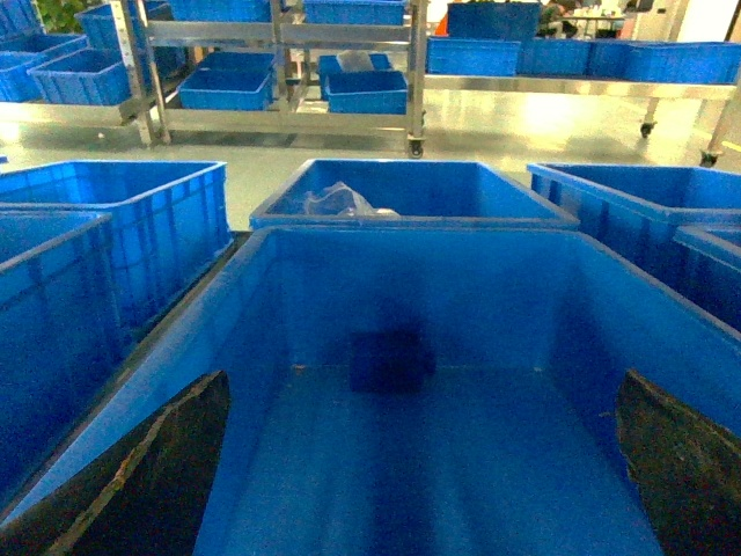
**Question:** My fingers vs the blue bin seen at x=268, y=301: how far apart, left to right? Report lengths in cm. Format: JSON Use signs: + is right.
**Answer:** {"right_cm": -11.0}

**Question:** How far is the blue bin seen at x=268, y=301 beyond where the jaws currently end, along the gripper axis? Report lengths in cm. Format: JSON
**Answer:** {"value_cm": 28.5}

